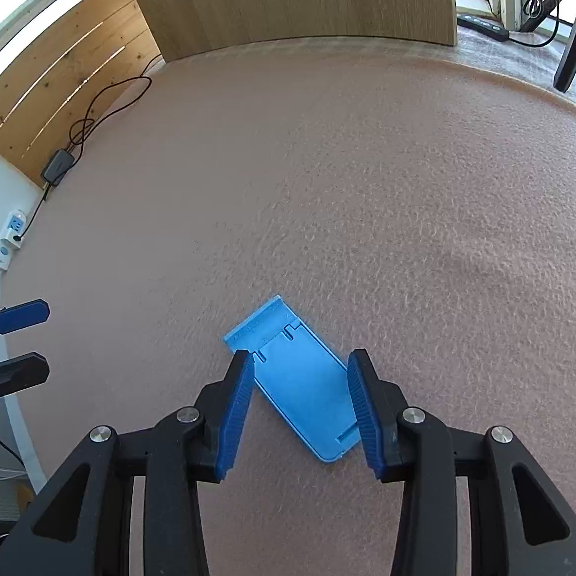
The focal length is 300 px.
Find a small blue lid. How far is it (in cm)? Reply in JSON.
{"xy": [299, 374], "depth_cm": 13.3}
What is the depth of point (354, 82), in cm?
21.1
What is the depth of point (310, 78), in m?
0.235
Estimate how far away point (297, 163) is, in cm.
19.1
